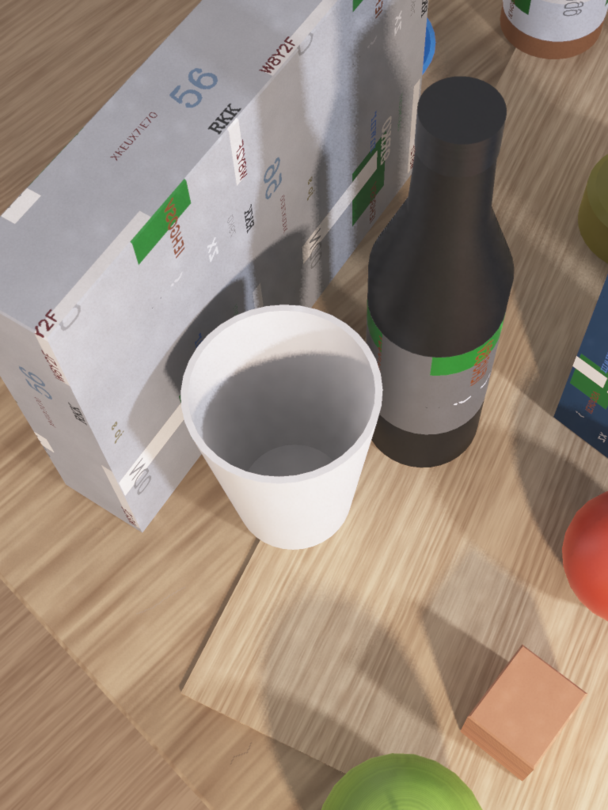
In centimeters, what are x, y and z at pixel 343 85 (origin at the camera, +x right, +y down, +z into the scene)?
(1.8, -14.5, 49.0)

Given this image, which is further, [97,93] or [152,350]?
[97,93]

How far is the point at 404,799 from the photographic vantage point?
42.0cm

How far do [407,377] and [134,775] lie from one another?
81.7 cm

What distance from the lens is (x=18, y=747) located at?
116.2 centimetres

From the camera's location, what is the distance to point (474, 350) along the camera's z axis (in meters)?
0.453

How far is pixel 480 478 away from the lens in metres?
0.550

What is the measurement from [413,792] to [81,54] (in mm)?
1431

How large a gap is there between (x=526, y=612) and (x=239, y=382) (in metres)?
0.177

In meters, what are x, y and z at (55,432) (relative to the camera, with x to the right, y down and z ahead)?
(-0.111, 0.012, 0.478)

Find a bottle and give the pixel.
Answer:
(441, 280)

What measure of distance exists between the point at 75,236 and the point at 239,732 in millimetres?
244

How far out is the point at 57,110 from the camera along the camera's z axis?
1.574 m

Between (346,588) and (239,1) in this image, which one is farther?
(346,588)

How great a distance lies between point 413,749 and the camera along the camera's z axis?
1.609 feet

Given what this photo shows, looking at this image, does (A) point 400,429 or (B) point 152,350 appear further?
(A) point 400,429

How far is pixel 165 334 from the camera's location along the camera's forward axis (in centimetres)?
45.4

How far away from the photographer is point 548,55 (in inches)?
26.57
